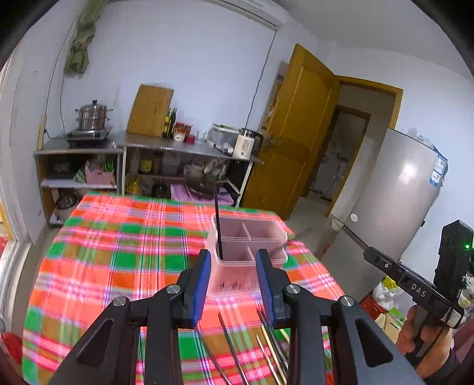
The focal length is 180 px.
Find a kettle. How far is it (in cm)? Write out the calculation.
Position in the image: (246, 139)
Opposite edges: (244, 159), (252, 130)
Apparent span = sqrt((252 - 244)^2 + (159 - 130)^2) = 30 px
Actual span ≈ 24.5 cm
Depth = focal length * actual span / apparent span = 180 * 24.5 / 30 = 147.0 cm
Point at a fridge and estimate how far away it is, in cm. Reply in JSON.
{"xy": [390, 209], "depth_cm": 81.6}
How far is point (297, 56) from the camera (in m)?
1.160
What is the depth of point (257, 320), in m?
0.309
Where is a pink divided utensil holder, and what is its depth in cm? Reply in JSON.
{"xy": [234, 282], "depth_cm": 32.9}
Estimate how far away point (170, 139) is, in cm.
140.0
